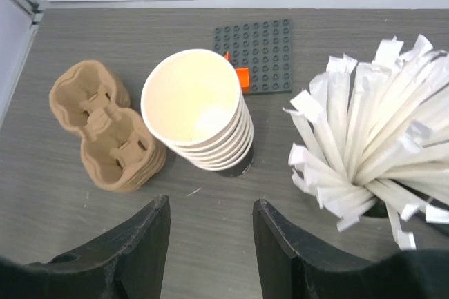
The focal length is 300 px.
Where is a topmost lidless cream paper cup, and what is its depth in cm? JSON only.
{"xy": [190, 96], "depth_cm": 29.9}
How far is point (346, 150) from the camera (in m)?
0.270
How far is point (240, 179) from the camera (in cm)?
44.2
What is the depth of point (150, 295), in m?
0.107
